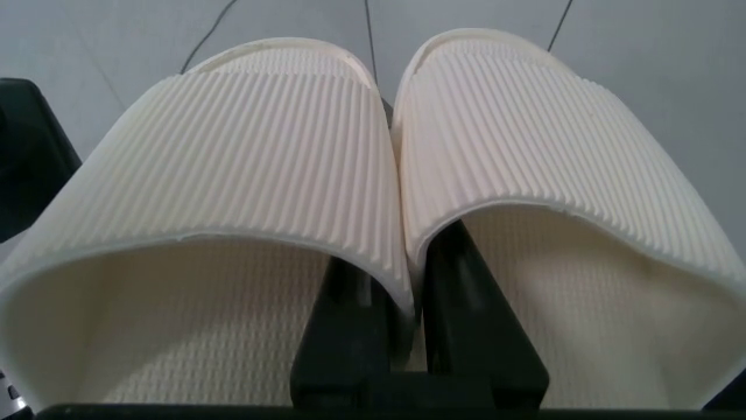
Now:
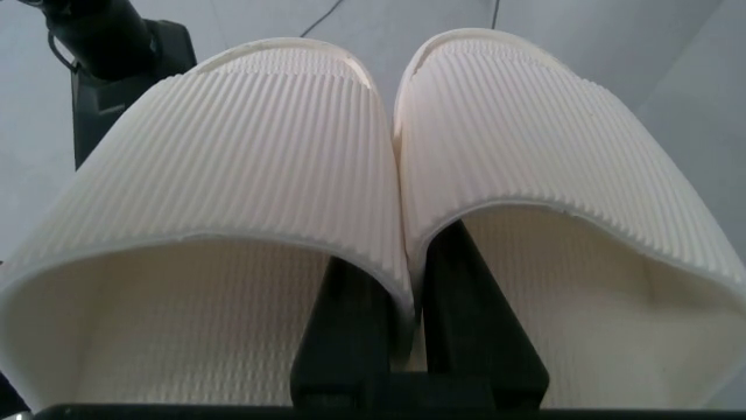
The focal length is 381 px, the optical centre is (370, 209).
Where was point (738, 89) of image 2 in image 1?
[594, 64]
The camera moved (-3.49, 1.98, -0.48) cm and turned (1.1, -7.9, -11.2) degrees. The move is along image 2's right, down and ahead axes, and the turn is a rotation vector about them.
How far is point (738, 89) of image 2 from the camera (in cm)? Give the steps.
Same point in image 1: (594, 64)
Lens distortion: small
Corrected for the turn = (594, 64) rotated by (-1.1, 7.9, 11.2) degrees = (696, 114)
Disparity in x = 696 - 738 = -42 px
Pixels from centre = 696 - 370 = 326 px
Depth = (focal length * move right - pixels from centre * move ahead) / disparity = (381 * (-3.49) - 326 * (-0.48)) / (-42) = (-1329.69 - (-156.48)) / (-42) = -1173.21 / (-42) = 27.9 cm
